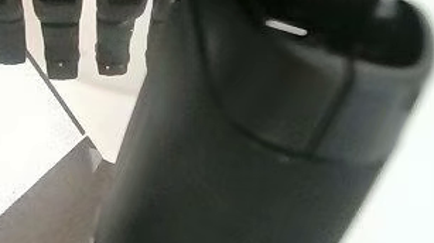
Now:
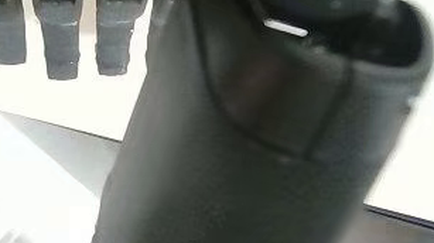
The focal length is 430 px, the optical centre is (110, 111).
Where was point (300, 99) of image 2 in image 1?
on the gripper
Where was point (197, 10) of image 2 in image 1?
on the gripper
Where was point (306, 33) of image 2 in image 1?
on the gripper
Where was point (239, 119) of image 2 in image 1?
on the gripper
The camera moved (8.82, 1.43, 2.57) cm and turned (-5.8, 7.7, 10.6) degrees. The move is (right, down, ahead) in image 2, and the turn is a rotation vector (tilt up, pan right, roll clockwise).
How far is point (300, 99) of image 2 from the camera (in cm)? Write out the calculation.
Match in image 1: it moves with the camera, so can't triangulate
Depth ≈ 4.5 cm
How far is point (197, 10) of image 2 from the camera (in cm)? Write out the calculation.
Match in image 1: it moves with the camera, so can't triangulate
Depth ≈ 5.1 cm
